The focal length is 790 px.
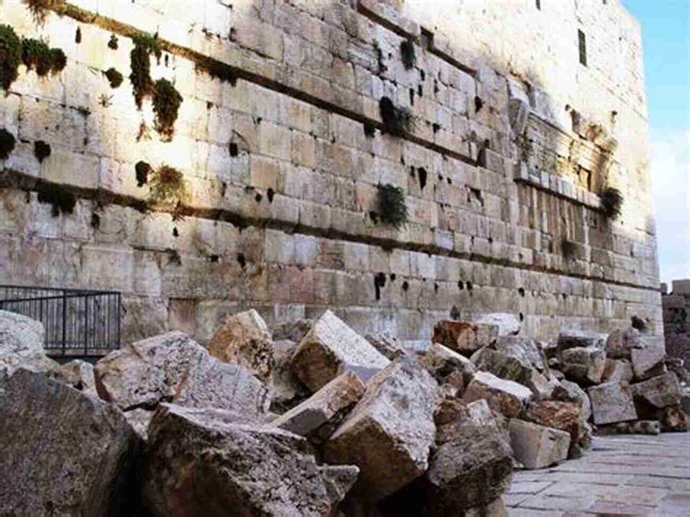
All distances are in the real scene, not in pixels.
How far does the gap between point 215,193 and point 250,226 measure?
54cm

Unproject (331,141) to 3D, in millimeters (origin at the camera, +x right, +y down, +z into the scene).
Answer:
(-154, -1336, 9008)

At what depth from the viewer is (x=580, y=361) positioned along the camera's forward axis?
815 cm

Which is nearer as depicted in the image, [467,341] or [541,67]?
[467,341]

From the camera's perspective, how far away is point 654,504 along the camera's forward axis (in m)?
4.31

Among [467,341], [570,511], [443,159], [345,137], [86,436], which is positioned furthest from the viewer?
[443,159]

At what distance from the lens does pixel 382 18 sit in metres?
10.0

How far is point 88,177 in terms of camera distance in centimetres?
648

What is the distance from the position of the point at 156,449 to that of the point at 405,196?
7655 mm

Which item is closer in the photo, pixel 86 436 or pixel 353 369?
pixel 86 436

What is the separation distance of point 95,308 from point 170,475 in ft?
13.2

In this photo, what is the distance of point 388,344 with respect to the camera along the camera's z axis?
608 centimetres

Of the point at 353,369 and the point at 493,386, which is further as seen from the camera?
the point at 493,386

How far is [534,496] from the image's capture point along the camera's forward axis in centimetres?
459

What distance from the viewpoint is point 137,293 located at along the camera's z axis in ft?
22.0

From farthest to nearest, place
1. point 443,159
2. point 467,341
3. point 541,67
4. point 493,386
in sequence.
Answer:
point 541,67, point 443,159, point 467,341, point 493,386

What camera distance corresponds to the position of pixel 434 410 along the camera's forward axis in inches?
166

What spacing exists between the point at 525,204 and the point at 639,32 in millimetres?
8725

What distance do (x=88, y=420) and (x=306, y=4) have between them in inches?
280

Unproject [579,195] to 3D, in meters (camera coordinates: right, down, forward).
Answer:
(4.45, -1.19, 14.97)

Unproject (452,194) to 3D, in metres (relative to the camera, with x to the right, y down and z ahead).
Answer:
(1.51, -0.90, 11.12)

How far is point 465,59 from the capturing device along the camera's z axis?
11.7 meters

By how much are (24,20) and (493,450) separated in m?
4.94
